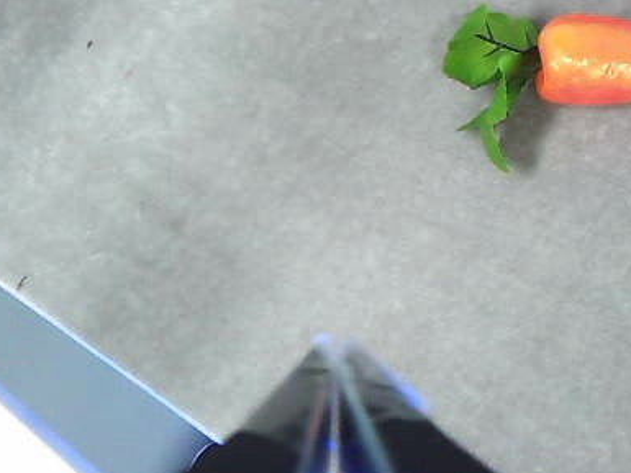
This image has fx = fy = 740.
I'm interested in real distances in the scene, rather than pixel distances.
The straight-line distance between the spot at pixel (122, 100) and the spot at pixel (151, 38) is 44mm.
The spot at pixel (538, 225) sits 339mm from the camera.
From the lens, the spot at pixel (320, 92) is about 403mm away.
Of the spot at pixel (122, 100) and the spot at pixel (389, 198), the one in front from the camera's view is the spot at pixel (389, 198).
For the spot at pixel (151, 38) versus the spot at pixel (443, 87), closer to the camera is the spot at pixel (443, 87).
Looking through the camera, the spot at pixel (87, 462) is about 382mm away.
